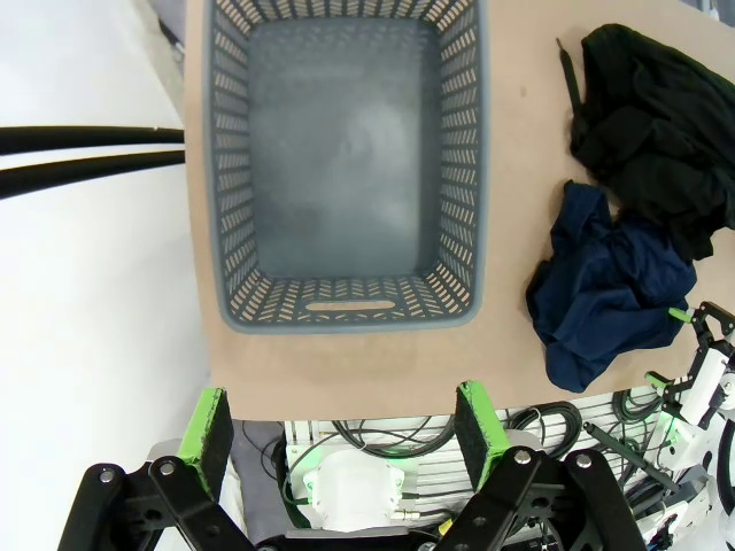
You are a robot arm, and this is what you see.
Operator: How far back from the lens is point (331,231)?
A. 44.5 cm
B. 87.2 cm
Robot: A. 44.5 cm
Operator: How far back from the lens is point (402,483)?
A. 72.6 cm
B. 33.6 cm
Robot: A. 72.6 cm
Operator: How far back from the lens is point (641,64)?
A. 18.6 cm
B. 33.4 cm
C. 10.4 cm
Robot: B. 33.4 cm
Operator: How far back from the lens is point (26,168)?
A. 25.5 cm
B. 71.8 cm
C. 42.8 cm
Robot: A. 25.5 cm
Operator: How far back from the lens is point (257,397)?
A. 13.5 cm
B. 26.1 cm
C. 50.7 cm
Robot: C. 50.7 cm
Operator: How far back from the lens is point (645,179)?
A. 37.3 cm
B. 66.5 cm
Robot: A. 37.3 cm
